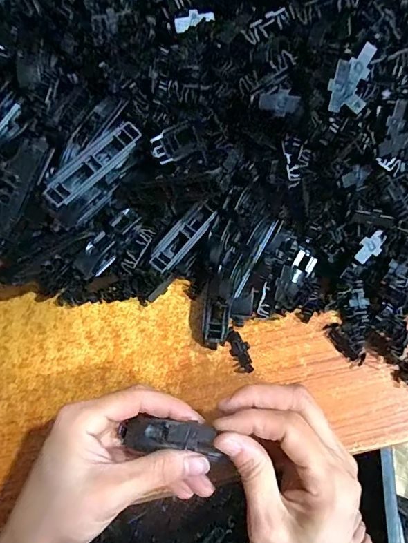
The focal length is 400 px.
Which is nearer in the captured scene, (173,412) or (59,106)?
(173,412)

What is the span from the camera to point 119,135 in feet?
0.92

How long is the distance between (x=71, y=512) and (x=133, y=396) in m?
0.06

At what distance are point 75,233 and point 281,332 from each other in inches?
6.60

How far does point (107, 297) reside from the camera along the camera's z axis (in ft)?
1.03

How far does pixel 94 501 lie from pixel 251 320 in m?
0.16

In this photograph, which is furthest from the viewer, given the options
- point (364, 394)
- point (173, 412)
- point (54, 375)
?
point (54, 375)

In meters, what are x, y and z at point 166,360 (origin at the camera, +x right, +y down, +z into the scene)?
(-0.027, 0.068, 0.297)

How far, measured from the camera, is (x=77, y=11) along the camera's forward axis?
0.29m

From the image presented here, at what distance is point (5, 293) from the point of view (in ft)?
1.08

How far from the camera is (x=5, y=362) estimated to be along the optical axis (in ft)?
1.01

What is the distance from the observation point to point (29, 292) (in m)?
0.33

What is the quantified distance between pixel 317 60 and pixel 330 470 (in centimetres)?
22.8

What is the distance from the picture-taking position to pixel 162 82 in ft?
0.87

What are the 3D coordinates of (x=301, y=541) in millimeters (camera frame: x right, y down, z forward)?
(47, 132, 185)

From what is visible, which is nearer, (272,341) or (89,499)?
(89,499)

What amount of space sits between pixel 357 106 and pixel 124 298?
0.21 meters

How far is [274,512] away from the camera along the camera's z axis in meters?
0.20

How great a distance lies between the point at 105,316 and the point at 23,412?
0.09m

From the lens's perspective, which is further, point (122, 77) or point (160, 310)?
point (160, 310)

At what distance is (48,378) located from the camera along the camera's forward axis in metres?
0.30

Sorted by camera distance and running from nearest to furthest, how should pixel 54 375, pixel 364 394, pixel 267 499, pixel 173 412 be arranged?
pixel 267 499, pixel 173 412, pixel 364 394, pixel 54 375

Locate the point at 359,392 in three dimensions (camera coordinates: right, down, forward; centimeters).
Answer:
(10.9, 8.6, 27.4)
